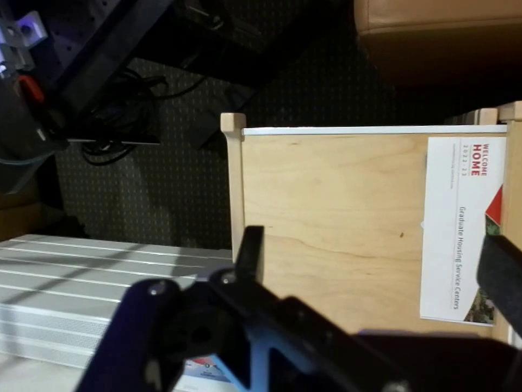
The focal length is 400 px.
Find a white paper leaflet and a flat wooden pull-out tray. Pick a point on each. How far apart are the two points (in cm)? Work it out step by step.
White paper leaflet: pixel (442, 228), depth: about 46.8 cm
Flat wooden pull-out tray: pixel (336, 190), depth: about 49.6 cm
Offset in the image plane: about 13.0 cm
Depth offset = 49.6 - 46.8 = 2.8 cm
Straight-line distance = sqrt(offset in the image plane^2 + depth offset^2) = sqrt(13.0^2 + 2.8^2) = 13.3 cm
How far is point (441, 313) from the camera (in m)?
0.482
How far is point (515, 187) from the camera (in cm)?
40.9
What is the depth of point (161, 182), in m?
1.355
